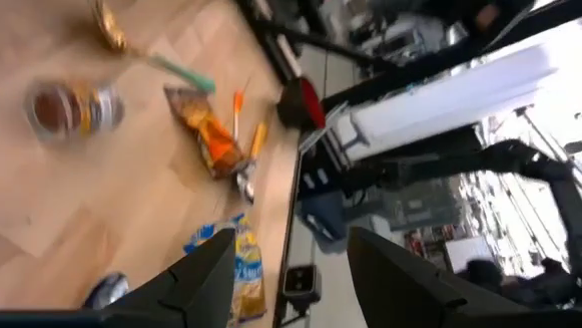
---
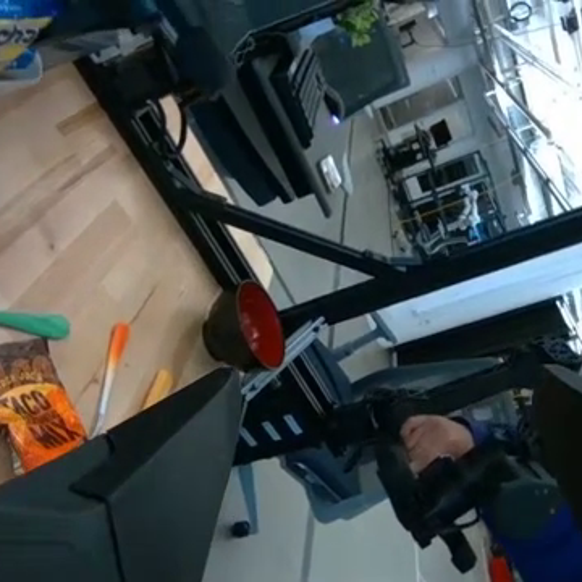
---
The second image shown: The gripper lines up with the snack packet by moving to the left.
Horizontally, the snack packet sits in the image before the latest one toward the left.
